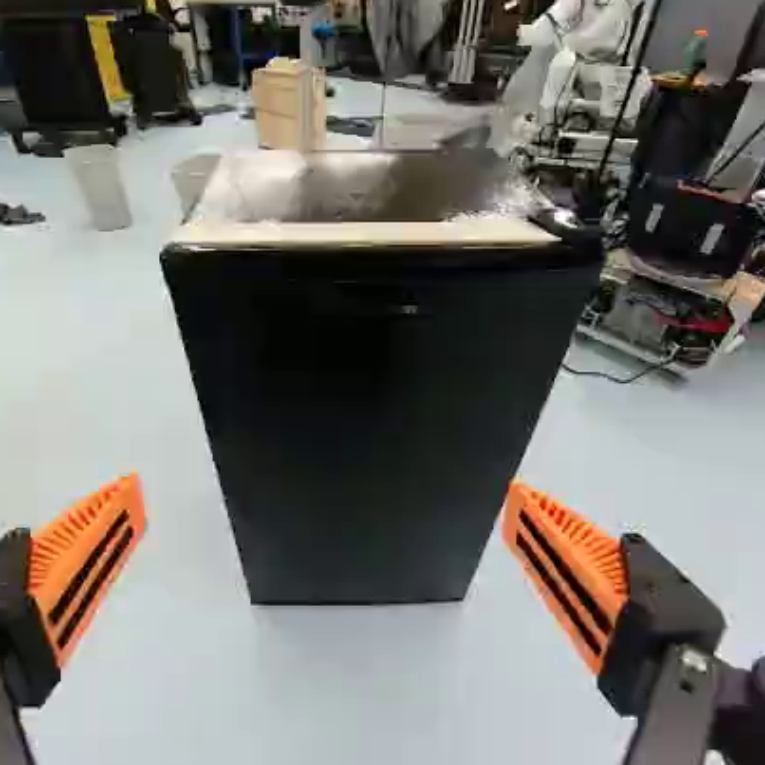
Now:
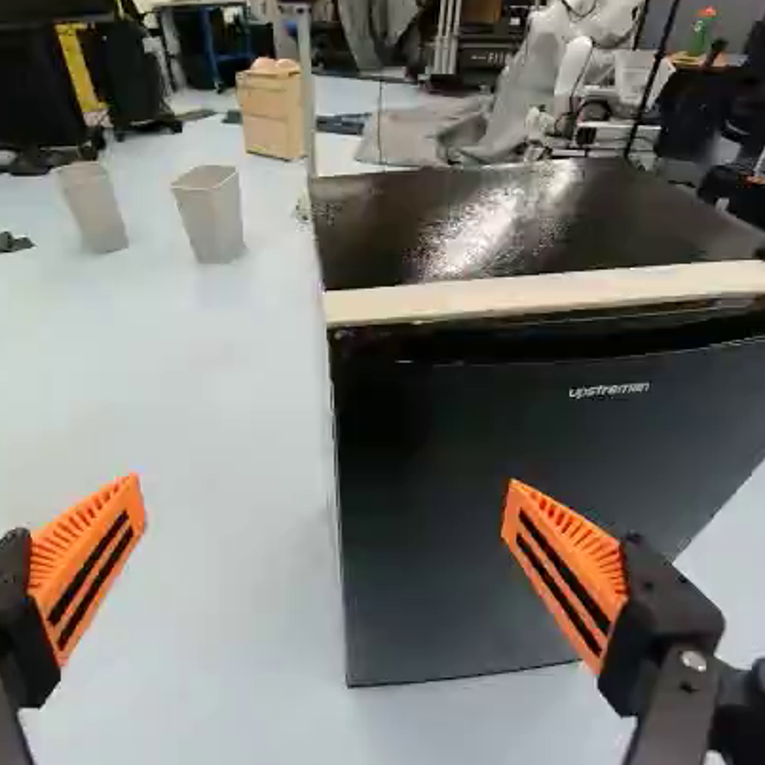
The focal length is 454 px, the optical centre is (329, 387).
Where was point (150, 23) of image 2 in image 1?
[183, 19]
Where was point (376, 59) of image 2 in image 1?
[401, 66]
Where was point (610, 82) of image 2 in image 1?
[595, 95]
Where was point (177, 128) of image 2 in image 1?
[196, 120]
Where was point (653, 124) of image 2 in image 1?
[630, 137]
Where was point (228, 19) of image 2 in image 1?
[257, 19]
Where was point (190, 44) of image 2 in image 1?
[219, 41]
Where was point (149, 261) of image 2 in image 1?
[148, 240]
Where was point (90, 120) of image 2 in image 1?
[114, 108]
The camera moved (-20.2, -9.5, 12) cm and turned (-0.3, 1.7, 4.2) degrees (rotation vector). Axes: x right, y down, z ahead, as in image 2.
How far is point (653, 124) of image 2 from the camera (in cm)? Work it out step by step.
In image 1: (630, 137)
Lens distortion: small
Corrected for the turn = (630, 137) rotated by (0.3, -1.7, -4.2) degrees = (593, 118)
Disparity in x = 593 - 653 = -60 px
Pixels from centre = 593 - 329 = 264 px
Depth = (focal length * move right - pixels from centre * move ahead) / disparity = (454 * (-20.2) - 264 * 12) / (-60) = (-9170.8 - 3168) / (-60) = -12338.8 / (-60) = 205.6 cm
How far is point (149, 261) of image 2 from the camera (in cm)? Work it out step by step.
In image 1: (148, 240)
Lens distortion: small
Corrected for the turn = (148, 240) rotated by (0.3, -1.7, -4.2) degrees = (121, 250)
Disparity in x = 121 - 149 = -28 px
Pixels from centre = 121 - 329 = -208 px
Depth = (focal length * move right - pixels from centre * move ahead) / disparity = (454 * (-20.2) - (-208) * 12) / (-28) = (-9170.8 - (-2496)) / (-28) = -6674.8 / (-28) = 238.4 cm
